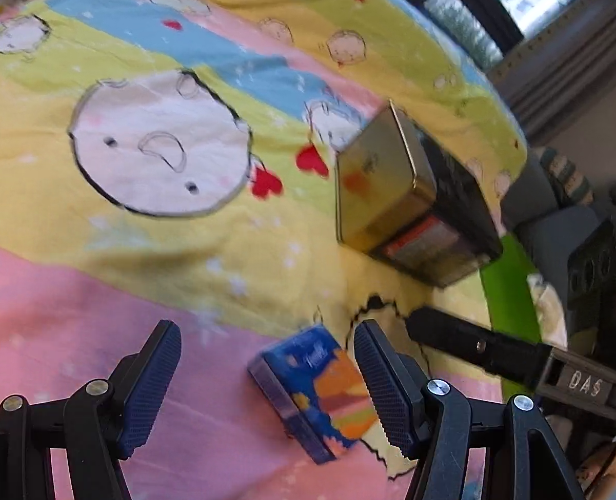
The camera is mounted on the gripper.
Query: Need depth of the spot at pixel (386, 98) from the camera.
Result: About 54.9 centimetres.
Query: Is the camera more than 8.9 centimetres away from the spot at pixel (33, 297)? Return a boolean.
Result: True
Query: What's the camera's distance to the spot at pixel (210, 241)?
Result: About 19.9 centimetres.
Query: depth of the spot at pixel (301, 252)
Result: About 24.4 centimetres.
Query: Can you estimate how far the spot at pixel (483, 59) is from the spot at pixel (33, 297)?
Result: About 169.7 centimetres.
